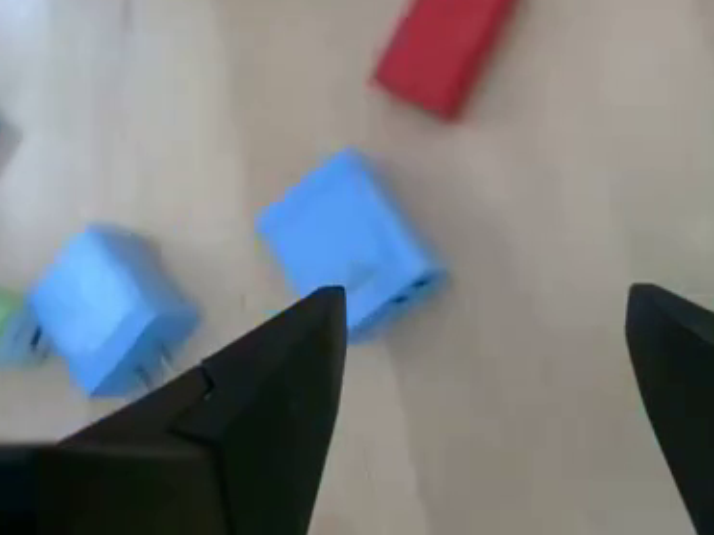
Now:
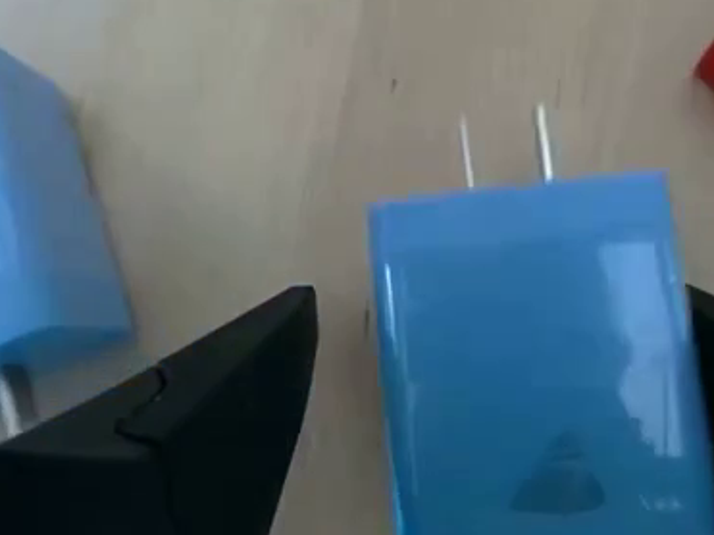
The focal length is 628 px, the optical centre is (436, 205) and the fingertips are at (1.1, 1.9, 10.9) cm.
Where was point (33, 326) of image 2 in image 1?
[151, 318]
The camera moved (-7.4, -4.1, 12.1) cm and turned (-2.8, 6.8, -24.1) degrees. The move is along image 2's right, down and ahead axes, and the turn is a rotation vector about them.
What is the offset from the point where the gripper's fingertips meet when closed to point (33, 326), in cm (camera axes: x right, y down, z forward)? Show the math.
In image 1: (151, 318)
Lens distortion: small
Corrected for the turn = (151, 318) rotated by (2.8, -6.8, 24.1) degrees = (42, 144)
Shift in y = 144 - 326 = -182 px
Pixels from centre = 144 - 205 = -61 px
Depth = (focal length · move down - pixels from centre · move ahead) / shift = (628 · (-4.1) - (-61) · 12.1) / (-182) = (-2574.8 - (-738.1)) / (-182) = -1836.7 / (-182) = 10.1 cm
Right of the camera = (x - centre x) · depth / focal length = (33 - 436) · 10.1 / 628 = -6.5 cm
Down from the camera = (y - centre y) · depth / focal length = (326 - 205) · 10.1 / 628 = 1.9 cm
Offset = (right, down, depth) - fingertips = (-6.5, 1.9, 10.1) - (1.1, 1.9, 10.9) = (-7.6, 0.0, -0.8) cm
Between the fingers? no
